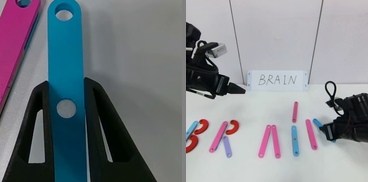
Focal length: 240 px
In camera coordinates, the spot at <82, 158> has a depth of 0.13m.
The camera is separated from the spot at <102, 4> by 0.15m.
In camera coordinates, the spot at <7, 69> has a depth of 0.13m.
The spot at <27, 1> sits 0.14m from the camera.
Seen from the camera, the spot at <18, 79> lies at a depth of 0.14m.
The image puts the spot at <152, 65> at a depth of 0.15m.
